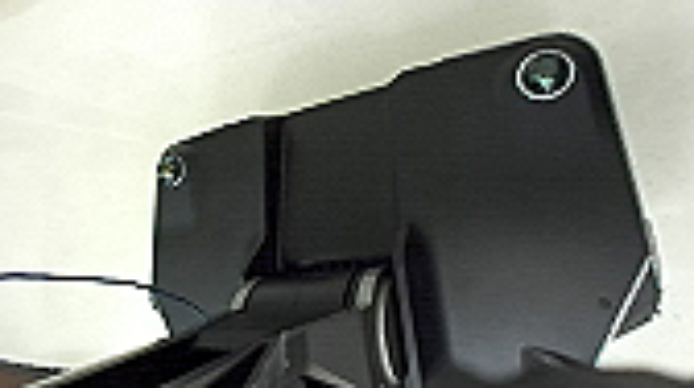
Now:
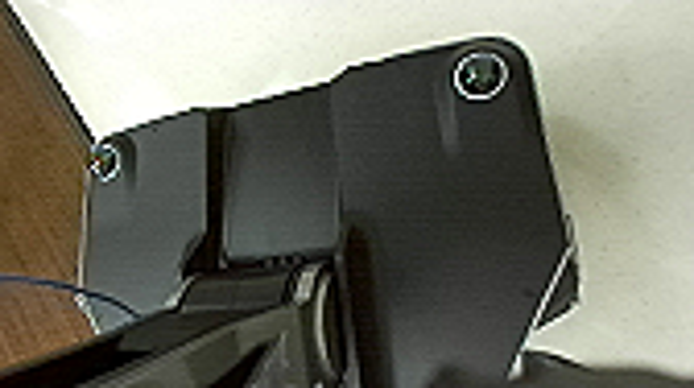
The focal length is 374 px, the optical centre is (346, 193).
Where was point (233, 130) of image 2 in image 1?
[290, 136]
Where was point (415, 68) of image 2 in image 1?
[474, 69]
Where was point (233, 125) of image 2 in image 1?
[290, 132]
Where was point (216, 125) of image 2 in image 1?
[274, 133]
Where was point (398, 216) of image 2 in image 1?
[459, 221]
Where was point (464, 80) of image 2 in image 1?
[527, 80]
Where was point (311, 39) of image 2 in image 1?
[360, 44]
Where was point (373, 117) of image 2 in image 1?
[431, 121]
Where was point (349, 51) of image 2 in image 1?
[398, 54]
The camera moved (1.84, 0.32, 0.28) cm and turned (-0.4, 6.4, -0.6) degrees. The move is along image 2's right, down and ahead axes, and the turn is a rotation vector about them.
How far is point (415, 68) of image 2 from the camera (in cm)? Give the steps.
Match in image 1: (474, 69)
Lens distortion: small
Corrected for the turn = (474, 69) rotated by (0.4, -6.4, 0.6) degrees = (430, 71)
Parallax in x = 430 - 415 = 15 px
Pixels from centre = 430 - 346 = 84 px
Depth = (focal length * move right - pixels from centre * move ahead) / parallax = (374 * 1.84 - 84 * 0.28) / 15 = (688.16 - 23.52) / 15 = 664.64 / 15 = 44.3 cm
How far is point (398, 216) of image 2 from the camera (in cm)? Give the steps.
Match in image 1: (459, 221)
Lens distortion: small
Corrected for the turn = (459, 221) rotated by (0.4, -6.4, 0.6) degrees = (414, 219)
Parallax in x = 414 - 398 = 16 px
Pixels from centre = 414 - 346 = 68 px
Depth = (focal length * move right - pixels from centre * move ahead) / parallax = (374 * 1.84 - 68 * 0.28) / 16 = (688.16 - 19.04) / 16 = 669.12 / 16 = 41.8 cm
